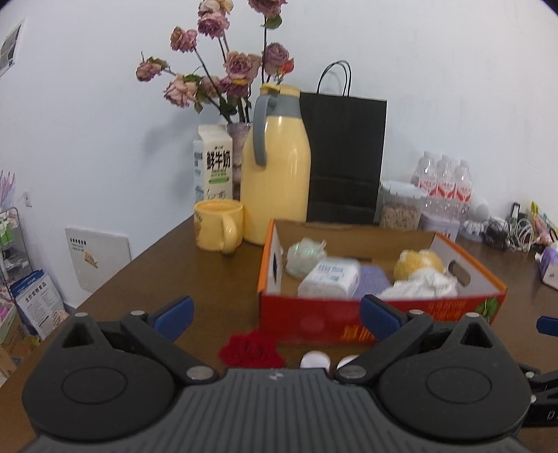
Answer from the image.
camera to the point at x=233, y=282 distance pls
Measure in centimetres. 38 cm
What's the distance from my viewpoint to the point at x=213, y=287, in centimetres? 37 cm
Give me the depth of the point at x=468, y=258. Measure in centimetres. 34 cm
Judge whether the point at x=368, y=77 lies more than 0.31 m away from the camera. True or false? true
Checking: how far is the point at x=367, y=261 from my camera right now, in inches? 18 in
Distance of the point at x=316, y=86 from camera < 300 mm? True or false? false
